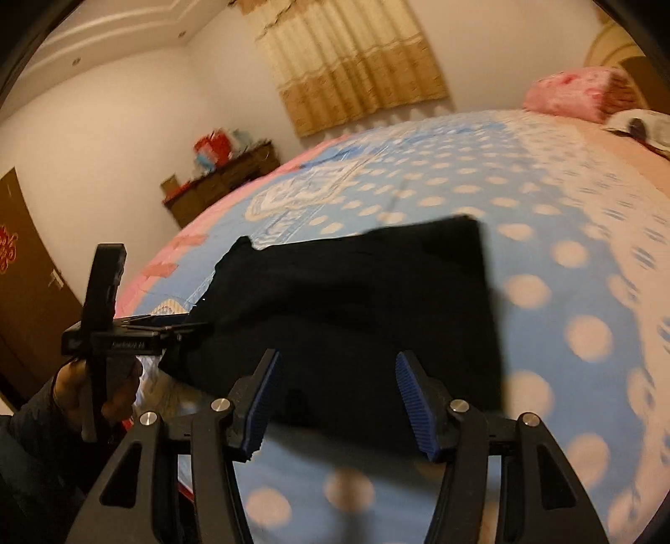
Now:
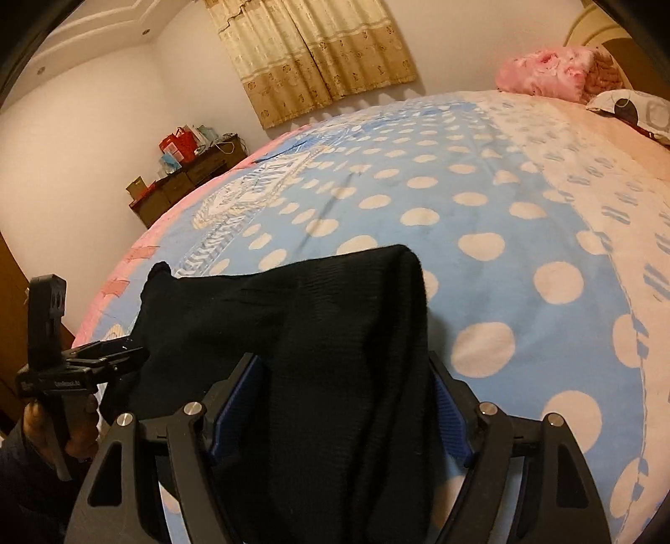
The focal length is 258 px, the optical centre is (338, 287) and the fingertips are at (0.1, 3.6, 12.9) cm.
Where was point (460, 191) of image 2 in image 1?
[497, 196]
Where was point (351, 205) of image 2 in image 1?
[412, 203]
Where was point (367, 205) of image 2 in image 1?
[425, 203]
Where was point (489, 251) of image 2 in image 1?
[521, 234]
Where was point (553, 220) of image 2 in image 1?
[567, 218]
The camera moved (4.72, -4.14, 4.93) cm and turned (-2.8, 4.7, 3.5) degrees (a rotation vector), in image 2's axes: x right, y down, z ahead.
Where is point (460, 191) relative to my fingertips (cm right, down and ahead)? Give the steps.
Same point in image 1: (497, 196)
Lens distortion: too large to triangulate
Depth ≈ 20.2 cm
Right of the camera ≈ 11.1 cm
Down from the camera ≈ -8.7 cm
From the fingertips = (right, down, depth) - fingertips = (11.1, -8.7, 20.2) - (0.1, 3.6, 12.9) = (11.0, -12.3, 7.3) cm
Between the fingers? no
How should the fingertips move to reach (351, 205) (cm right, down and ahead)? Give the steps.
Same point in image 1: (412, 203)
Lens distortion: too large to triangulate
Depth ≈ 24.9 cm
Right of the camera ≈ 1.4 cm
Down from the camera ≈ -8.3 cm
From the fingertips = (right, down, depth) - fingertips = (1.4, -8.3, 24.9) - (0.1, 3.6, 12.9) = (1.3, -11.9, 12.0) cm
Between the fingers? no
